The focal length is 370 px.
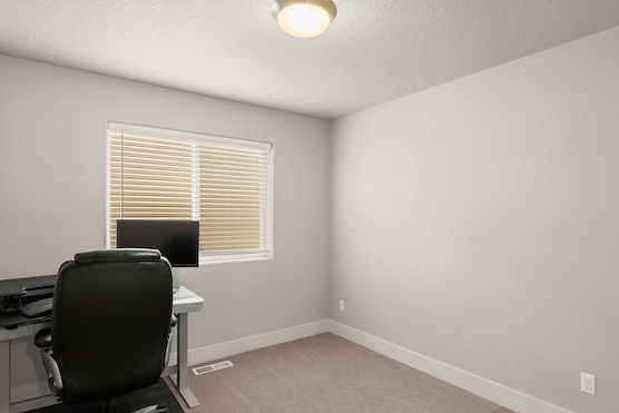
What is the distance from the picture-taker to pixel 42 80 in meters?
2.78

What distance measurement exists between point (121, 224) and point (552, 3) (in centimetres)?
312

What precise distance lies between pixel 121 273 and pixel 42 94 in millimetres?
1793

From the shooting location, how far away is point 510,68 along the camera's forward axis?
9.01 ft

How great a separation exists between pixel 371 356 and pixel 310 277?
1.08 meters

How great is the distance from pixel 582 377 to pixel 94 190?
3706 mm

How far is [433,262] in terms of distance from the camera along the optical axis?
10.8 feet

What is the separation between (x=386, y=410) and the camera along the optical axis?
8.87 feet

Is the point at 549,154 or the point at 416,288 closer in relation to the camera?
the point at 549,154

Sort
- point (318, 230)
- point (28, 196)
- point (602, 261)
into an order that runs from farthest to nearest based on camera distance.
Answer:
1. point (318, 230)
2. point (28, 196)
3. point (602, 261)

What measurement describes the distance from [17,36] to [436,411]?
3796mm

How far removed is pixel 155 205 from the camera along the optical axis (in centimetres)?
333

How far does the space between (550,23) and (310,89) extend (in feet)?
6.12

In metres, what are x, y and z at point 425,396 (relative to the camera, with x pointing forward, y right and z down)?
(2.90, 0.90, 1.46)

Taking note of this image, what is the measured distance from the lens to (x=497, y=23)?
7.20ft

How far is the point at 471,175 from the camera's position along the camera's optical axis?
3.02 metres

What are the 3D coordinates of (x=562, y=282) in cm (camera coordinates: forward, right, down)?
(248, 169, 50)

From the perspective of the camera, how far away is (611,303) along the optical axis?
227 cm

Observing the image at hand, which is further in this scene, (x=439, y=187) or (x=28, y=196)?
(x=439, y=187)

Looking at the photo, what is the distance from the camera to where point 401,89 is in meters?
3.39

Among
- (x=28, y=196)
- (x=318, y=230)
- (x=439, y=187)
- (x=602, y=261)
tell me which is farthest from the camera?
(x=318, y=230)

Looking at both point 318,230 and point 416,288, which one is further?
point 318,230

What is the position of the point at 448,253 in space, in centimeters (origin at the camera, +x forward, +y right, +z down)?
(319, 119, 40)
